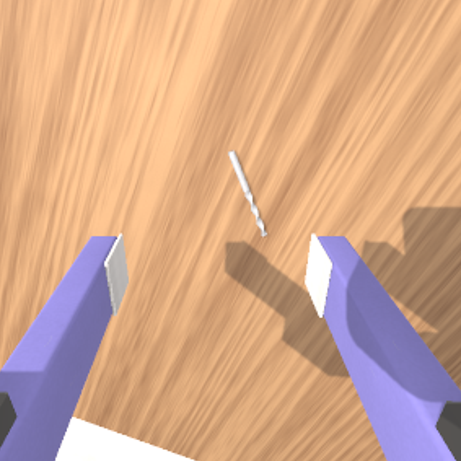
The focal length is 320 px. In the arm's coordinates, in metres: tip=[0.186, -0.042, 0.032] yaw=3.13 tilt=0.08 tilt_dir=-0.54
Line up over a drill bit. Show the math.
Drill bit: at (246, 189)
Going straight down, the gripper lands at: (222, 195)
Error right in the picture ≈ 0.013 m
Error up in the picture ≈ 0.005 m
Picture right, in the arm's axes = (cos(yaw), sin(yaw)) = (cos(3.13), sin(3.13)) = (-1.000, 0.012)
Picture up, in the arm's axes = (-sin(yaw), cos(yaw)) = (-0.012, -1.000)
Move = error right × picture right + error up × picture up = 0.013 × (-1.000, 0.012) + 0.005 × (-0.012, -1.000) = (-0.013, -0.005) m
New position = tip + move = (0.186, -0.042) + (-0.013, -0.005) = (0.173, -0.047) m
Length of the move = √((-0.013)² + (-0.005)²) = 0.014 m
Lined up before moving (within 0.02 m)? 0.014 < 0.02, so yes
